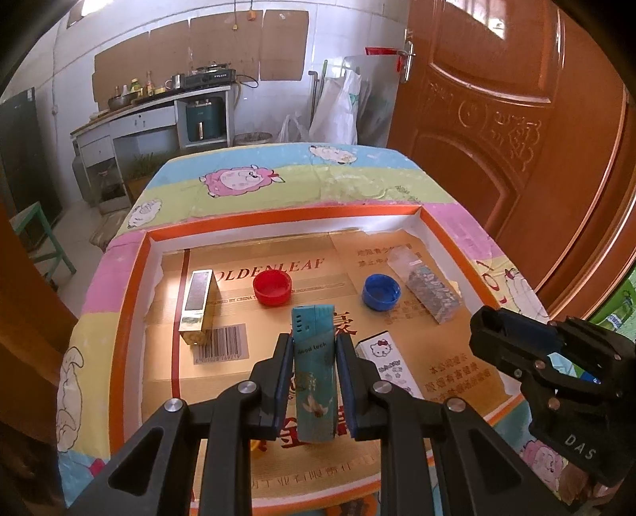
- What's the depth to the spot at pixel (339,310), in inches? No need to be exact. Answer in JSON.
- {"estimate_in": 7}
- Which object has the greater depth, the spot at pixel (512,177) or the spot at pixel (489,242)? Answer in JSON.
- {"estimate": "spot at pixel (512,177)"}
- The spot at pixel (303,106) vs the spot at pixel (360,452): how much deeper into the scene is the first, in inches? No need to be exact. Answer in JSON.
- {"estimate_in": 58}
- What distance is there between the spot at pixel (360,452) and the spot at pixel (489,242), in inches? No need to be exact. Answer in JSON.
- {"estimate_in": 13}
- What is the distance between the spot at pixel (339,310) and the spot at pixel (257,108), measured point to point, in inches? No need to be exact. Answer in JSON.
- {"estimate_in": 76}
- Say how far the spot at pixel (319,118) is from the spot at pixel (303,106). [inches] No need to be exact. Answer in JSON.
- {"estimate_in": 22}
